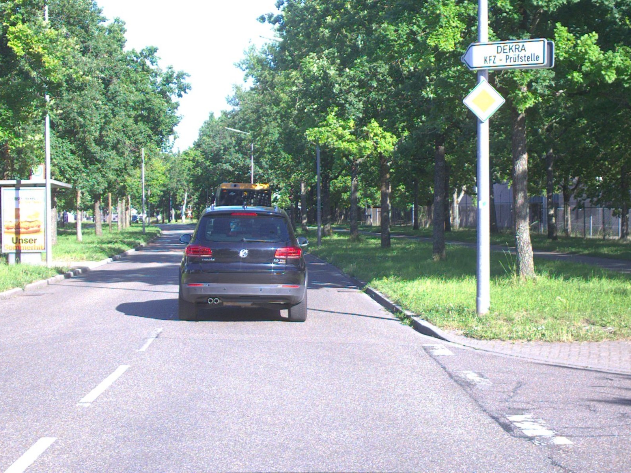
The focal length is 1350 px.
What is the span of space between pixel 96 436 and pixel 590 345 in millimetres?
8312

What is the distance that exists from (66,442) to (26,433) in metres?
0.54

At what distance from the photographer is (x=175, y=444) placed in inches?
356

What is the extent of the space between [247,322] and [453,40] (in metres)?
5.92

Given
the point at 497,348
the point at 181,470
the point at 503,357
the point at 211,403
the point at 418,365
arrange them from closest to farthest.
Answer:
1. the point at 181,470
2. the point at 211,403
3. the point at 418,365
4. the point at 503,357
5. the point at 497,348

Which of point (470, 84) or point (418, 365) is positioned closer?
point (418, 365)

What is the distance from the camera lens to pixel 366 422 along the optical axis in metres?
10.1

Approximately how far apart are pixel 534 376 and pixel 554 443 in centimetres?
408

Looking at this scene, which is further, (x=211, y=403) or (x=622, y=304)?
(x=622, y=304)

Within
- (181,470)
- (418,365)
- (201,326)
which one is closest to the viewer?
(181,470)

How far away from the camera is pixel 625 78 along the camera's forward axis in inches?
866

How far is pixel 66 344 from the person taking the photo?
16080 mm

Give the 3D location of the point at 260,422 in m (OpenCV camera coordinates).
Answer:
(-0.40, 1.37, 9.98)

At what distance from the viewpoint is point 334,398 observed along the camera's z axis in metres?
11.4

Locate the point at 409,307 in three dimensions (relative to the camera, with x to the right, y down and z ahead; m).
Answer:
(1.50, 1.13, 21.50)

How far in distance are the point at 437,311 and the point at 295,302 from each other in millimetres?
2333

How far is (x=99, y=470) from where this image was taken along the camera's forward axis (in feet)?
26.1

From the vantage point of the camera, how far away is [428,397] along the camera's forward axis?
37.8 ft

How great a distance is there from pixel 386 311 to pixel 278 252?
419 cm

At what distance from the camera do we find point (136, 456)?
8550 millimetres

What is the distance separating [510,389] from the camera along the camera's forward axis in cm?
1213

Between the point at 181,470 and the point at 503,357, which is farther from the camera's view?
the point at 503,357

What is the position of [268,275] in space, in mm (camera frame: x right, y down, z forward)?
(-626, 513, 18039)
